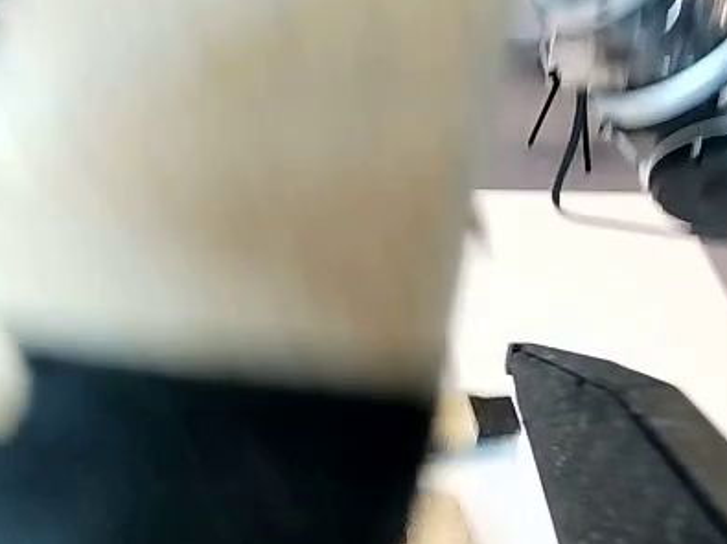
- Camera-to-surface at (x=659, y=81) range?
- 27.2 cm
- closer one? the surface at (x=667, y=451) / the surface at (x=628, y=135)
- the surface at (x=667, y=451)
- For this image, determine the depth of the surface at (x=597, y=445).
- 7.4 cm
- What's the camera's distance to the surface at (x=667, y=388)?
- 7.6 cm
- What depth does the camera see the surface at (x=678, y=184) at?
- 30.0 cm
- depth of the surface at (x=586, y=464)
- 7.6 cm
